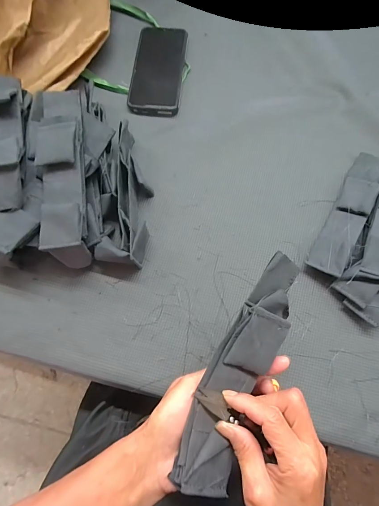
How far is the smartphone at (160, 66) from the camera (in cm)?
47.4
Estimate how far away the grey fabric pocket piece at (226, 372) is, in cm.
24.2
